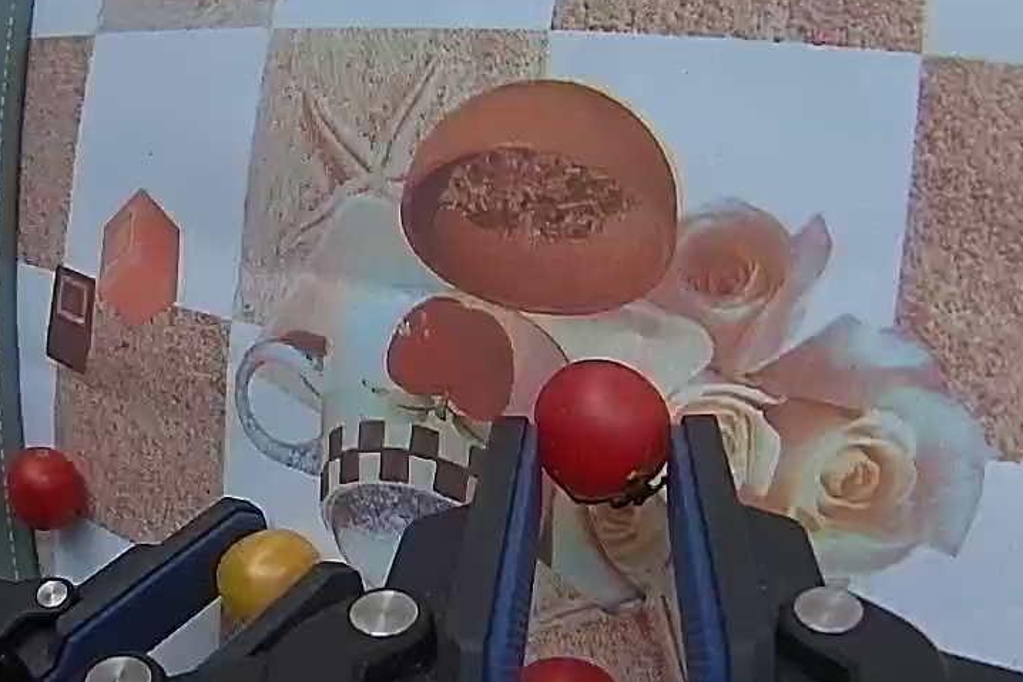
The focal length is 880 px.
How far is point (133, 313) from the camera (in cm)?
18.7
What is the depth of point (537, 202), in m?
0.154
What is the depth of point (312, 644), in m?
0.071
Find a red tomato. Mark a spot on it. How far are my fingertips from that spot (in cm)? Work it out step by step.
Where the fingertips would meet: pixel (606, 468), depth ≈ 12.9 cm
Red tomato: pixel (600, 420), depth ≈ 11.8 cm
Ahead = object depth − fingertip depth = 11.8 − 12.9 = -1.1 cm
Right of the fingertips ≈ -0.1 cm
Down from the fingertips ≈ -1.0 cm
Total distance = √(ahead² + right² + down²) = √((-1.1)² + (-0.1)² + (-1.0)²) = 1.5 cm
